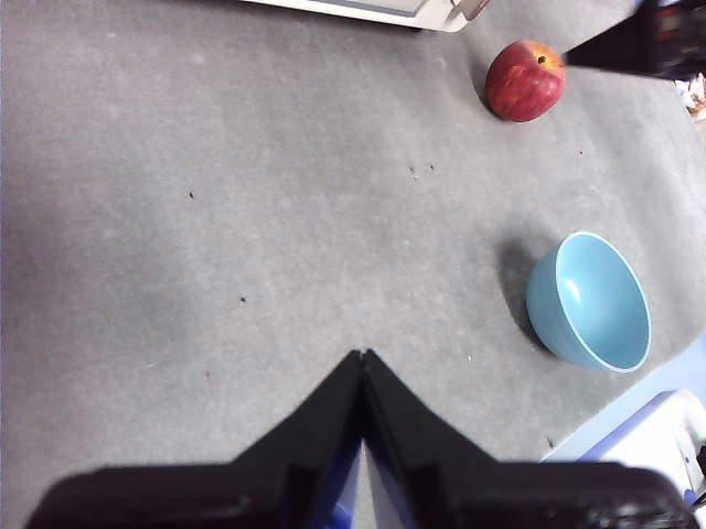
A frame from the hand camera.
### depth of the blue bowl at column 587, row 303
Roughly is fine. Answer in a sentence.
I'd estimate 0.48 m.

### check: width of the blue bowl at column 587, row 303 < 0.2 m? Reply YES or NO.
YES

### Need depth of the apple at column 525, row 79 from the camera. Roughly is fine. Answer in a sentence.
It's roughly 0.48 m from the lens.

